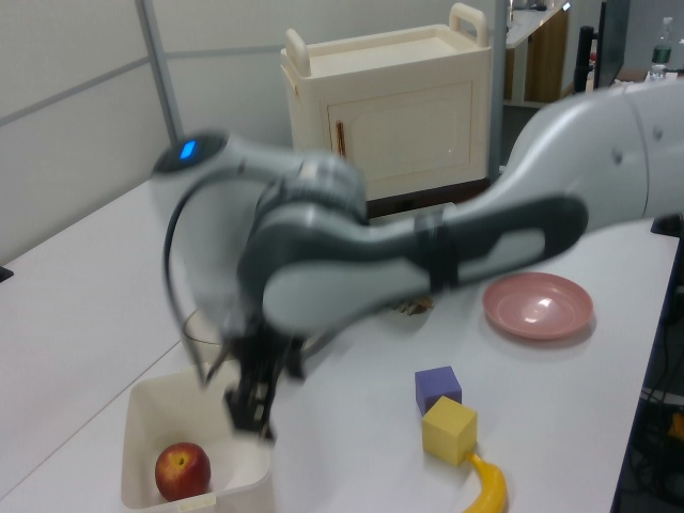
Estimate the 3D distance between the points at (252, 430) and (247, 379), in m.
0.050
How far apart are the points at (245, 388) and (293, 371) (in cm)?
12.8
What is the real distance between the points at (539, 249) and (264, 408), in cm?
34.0
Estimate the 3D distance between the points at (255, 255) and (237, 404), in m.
0.228
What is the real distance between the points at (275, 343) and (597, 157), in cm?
33.8
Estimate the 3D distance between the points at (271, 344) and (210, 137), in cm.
21.6
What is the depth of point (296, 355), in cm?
72.6
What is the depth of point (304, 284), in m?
0.455
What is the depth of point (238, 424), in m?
0.664
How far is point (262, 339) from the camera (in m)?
0.625
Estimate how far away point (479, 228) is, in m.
0.457
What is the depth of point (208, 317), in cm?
60.7
